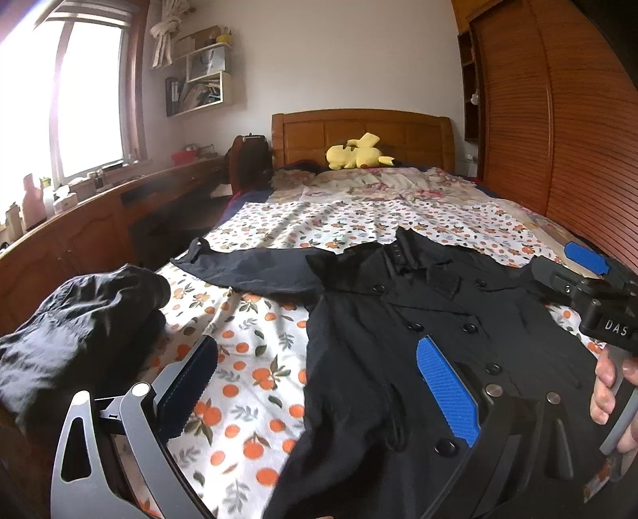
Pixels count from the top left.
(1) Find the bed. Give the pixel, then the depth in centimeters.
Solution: 359,215, 89 centimetres
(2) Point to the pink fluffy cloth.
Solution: I can't find the pink fluffy cloth in this picture.
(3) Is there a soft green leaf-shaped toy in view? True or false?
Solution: false
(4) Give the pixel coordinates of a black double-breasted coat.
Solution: 398,319
